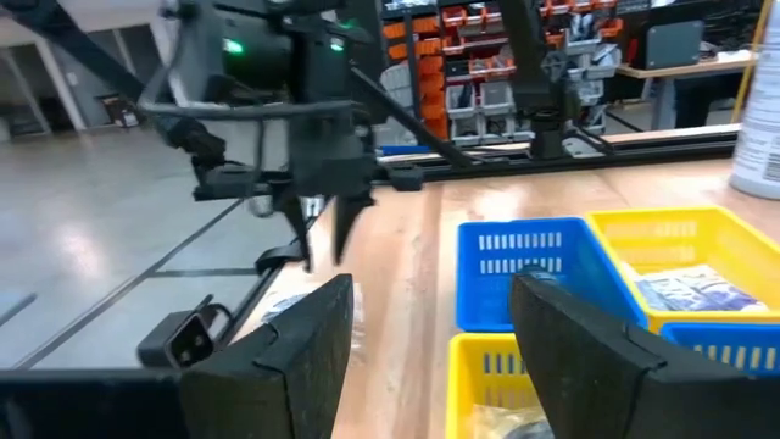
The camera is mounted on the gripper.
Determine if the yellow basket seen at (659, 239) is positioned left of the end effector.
no

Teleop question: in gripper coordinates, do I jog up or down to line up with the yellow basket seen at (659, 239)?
down

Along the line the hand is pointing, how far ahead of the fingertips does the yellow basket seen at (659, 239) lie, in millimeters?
roughly 232 millimeters

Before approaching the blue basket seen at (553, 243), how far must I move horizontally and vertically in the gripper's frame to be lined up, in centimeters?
right: 14.1 centimeters, down: 9.3 centimeters

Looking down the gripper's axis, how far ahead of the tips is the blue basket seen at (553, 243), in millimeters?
roughly 243 millimeters

